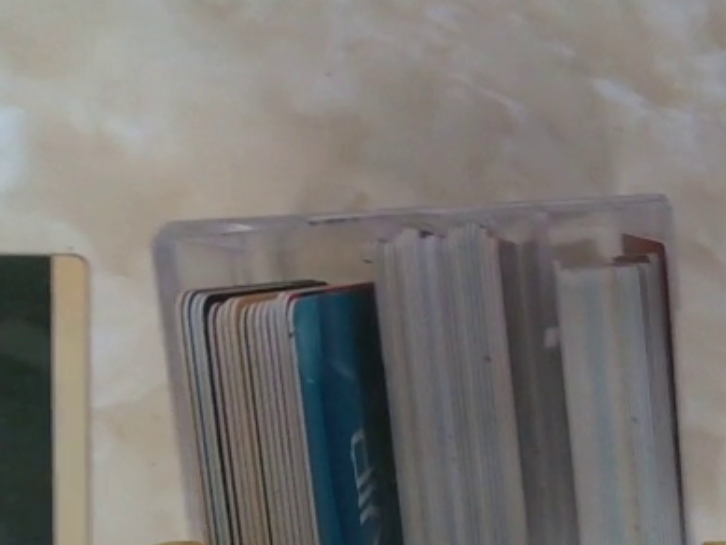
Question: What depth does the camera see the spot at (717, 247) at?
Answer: 20.2 cm

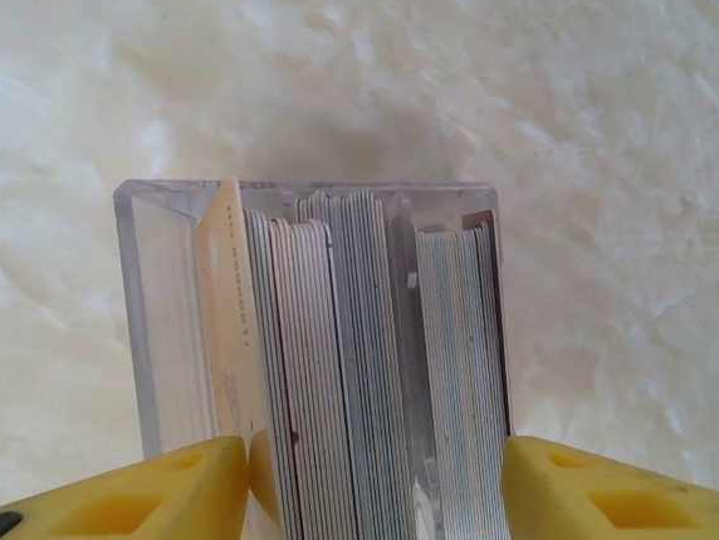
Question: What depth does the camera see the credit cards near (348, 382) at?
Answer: 10.7 cm

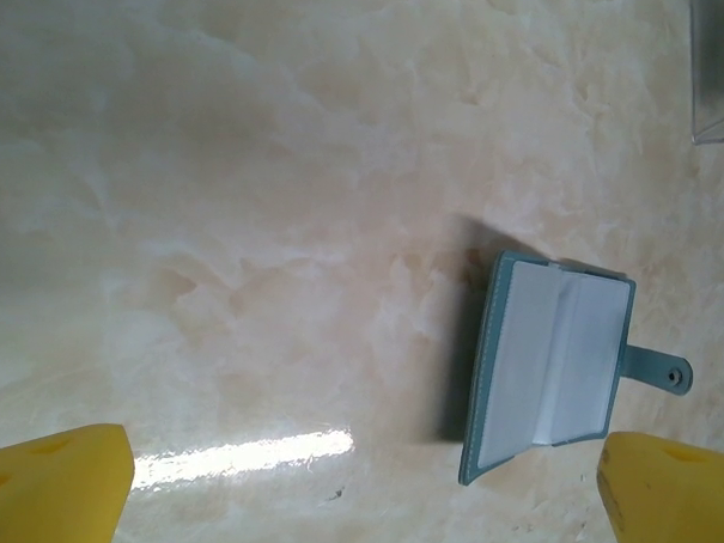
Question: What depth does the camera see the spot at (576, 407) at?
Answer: 27.0 cm

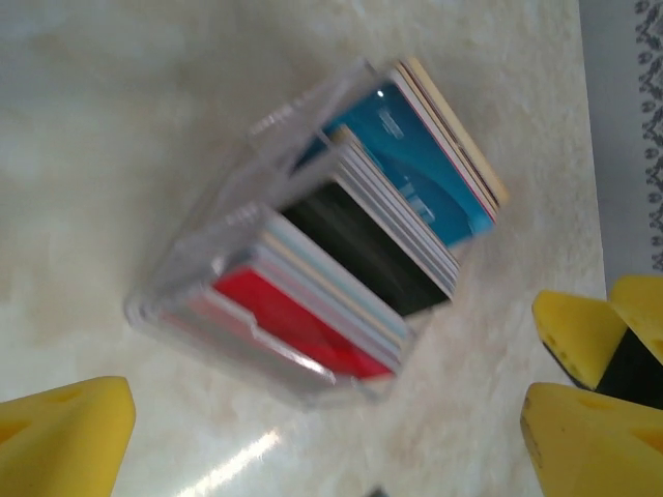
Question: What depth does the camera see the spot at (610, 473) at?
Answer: 6.7 cm

